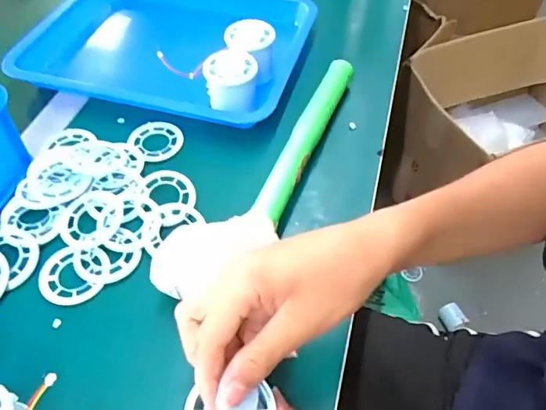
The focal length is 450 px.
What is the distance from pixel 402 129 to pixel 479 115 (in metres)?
0.329

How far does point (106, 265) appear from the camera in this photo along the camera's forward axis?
39.5cm

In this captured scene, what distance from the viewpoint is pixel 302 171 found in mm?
442

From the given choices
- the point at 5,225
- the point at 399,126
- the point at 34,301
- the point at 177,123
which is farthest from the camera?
the point at 399,126

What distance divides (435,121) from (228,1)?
626mm

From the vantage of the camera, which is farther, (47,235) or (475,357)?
(475,357)

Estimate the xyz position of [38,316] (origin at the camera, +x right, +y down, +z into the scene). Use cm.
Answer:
(-19.0, 9.0, 36.8)

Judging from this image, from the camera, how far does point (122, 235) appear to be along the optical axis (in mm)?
411

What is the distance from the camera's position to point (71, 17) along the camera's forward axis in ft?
2.158

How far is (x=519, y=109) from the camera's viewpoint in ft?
4.095

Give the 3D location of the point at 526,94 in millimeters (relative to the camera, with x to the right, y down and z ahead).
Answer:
(698, -305, 1249)

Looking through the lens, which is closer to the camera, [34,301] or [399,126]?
[34,301]

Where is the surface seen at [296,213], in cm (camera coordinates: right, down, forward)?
(2.3, 0.8, 43.1)

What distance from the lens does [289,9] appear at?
0.614m

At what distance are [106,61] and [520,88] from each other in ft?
3.562

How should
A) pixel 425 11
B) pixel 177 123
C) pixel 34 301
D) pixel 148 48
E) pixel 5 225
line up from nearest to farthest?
pixel 34 301 → pixel 5 225 → pixel 177 123 → pixel 148 48 → pixel 425 11

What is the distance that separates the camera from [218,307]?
25.8 centimetres

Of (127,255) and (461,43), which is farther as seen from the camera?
(461,43)

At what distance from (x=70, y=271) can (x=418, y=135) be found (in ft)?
2.899

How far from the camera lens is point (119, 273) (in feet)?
1.284

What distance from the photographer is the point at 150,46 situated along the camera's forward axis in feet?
2.234

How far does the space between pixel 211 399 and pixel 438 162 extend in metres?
0.984

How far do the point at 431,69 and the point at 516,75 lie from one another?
0.253 metres
